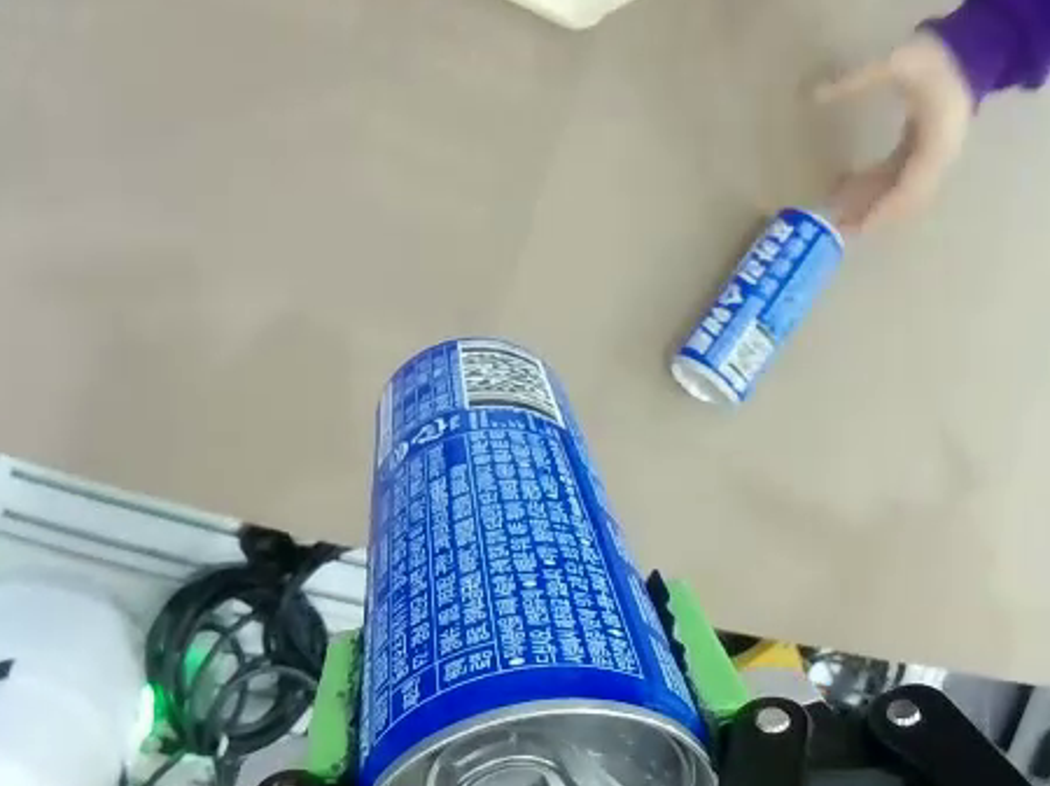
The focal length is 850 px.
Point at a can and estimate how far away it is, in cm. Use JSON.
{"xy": [537, 782], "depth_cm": 10.6}
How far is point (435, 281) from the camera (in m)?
0.471
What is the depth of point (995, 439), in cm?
64.8
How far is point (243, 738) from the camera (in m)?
0.579
